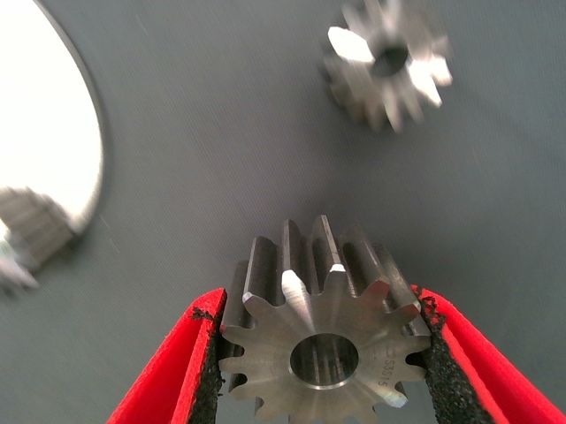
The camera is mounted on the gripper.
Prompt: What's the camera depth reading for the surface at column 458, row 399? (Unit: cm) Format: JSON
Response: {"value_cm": 6.8}

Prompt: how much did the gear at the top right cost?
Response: can't tell its price from the photo

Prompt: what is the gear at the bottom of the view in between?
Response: it's between the two red and black gripper fingers.

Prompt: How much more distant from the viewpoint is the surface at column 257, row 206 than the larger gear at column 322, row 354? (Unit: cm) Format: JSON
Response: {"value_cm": 7.0}

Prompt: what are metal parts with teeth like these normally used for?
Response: passing on rotation in machines

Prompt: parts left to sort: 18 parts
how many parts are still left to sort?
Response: there are 18 parts left to sort.

